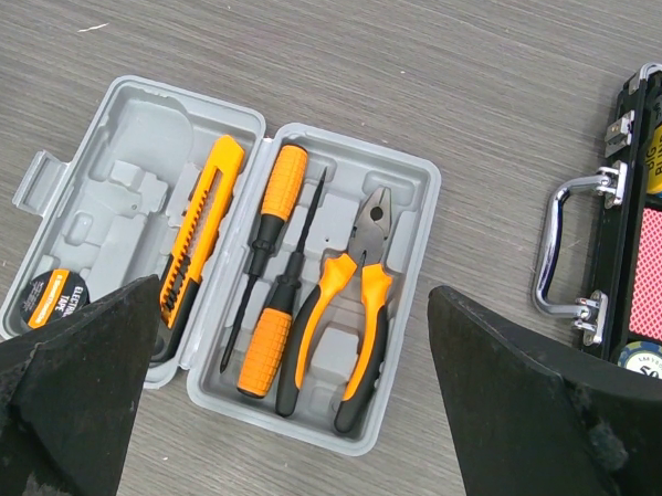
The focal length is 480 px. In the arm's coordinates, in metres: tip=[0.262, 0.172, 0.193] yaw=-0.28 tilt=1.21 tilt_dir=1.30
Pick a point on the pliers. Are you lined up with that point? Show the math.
Pliers: pixel (361, 259)
Going straight down, the gripper lands at: (298, 346)
Error right in the picture ≈ 0.042 m
Error up in the picture ≈ 0.058 m
Picture right, in the arm's axes = (cos(yaw), sin(yaw)) = (cos(-0.28), sin(-0.28)) = (0.961, -0.276)
Picture up, in the arm's axes = (-sin(yaw), cos(yaw)) = (0.276, 0.961)
Move = error right · picture right + error up · picture up = 0.042 · (0.961, -0.276) + 0.058 · (0.276, 0.961) = (0.056, 0.044) m
Goal = tip + move = (0.262, 0.172) + (0.056, 0.044) = (0.318, 0.216) m
Length of the move = √(0.056² + 0.044²) = 0.071 m
Lined up (within 0.02 m)? 0.071 ≥ 0.02, so no
